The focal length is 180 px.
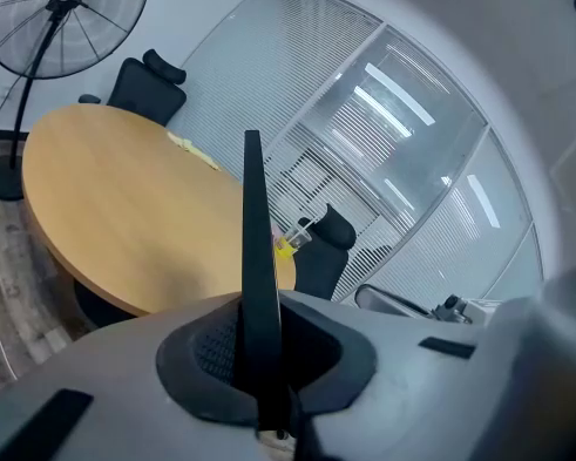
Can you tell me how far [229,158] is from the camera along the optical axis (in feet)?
3.55

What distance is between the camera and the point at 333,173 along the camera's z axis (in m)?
1.09

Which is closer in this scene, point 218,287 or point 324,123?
point 218,287

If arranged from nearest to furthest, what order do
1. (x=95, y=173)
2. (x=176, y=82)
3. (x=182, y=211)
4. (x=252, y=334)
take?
(x=252, y=334) → (x=95, y=173) → (x=182, y=211) → (x=176, y=82)

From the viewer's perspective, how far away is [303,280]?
95.6cm

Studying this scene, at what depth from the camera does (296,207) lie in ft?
3.80

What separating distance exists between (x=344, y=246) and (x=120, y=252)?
3.409 feet

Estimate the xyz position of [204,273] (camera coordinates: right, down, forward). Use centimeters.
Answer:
(-15.7, 8.8, 31.6)

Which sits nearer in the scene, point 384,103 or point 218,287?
point 218,287

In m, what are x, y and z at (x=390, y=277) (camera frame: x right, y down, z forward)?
(0.707, 0.335, 1.180)

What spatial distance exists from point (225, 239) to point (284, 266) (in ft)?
0.83

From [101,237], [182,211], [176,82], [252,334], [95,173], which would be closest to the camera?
[252,334]

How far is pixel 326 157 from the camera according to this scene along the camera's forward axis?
107.0cm

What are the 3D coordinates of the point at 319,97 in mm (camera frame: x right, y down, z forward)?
(235, -843, 958)

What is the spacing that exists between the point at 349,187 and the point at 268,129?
25.27 inches

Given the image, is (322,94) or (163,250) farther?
(322,94)

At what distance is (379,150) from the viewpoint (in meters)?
1.03

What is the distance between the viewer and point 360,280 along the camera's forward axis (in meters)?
1.22

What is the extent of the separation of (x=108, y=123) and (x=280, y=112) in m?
0.96

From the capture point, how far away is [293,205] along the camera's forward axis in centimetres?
115.9

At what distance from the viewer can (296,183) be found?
1122mm

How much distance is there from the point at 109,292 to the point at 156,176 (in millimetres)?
361

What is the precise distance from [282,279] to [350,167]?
0.87 meters
